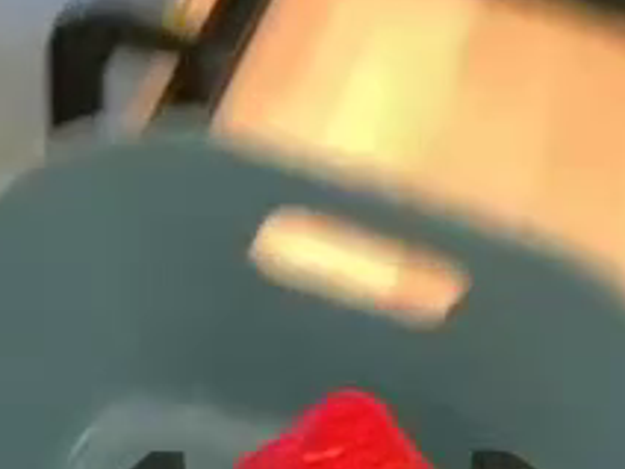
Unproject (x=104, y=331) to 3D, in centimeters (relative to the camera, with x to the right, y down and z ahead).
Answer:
(-6.8, 3.2, 30.3)

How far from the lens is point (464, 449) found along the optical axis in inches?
12.31

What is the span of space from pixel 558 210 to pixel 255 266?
194mm

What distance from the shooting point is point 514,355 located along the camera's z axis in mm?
281

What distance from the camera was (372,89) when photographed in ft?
1.527

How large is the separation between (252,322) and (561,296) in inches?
3.86

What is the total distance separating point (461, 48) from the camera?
49.8 centimetres

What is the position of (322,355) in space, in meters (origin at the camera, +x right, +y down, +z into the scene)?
(0.003, 0.040, 0.310)

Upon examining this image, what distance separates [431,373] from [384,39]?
238 millimetres

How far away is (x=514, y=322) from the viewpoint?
27.5cm

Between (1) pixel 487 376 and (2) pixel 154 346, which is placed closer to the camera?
(1) pixel 487 376

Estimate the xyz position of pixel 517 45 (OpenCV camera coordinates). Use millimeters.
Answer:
(103, -95, 508)

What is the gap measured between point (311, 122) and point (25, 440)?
21.2cm

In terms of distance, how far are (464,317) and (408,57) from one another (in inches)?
9.15

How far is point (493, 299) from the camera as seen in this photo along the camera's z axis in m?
0.273

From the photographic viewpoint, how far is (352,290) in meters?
0.290

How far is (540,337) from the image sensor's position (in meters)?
0.273

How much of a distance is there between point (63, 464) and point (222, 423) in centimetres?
5.7

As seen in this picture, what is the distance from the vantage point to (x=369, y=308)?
29.0cm
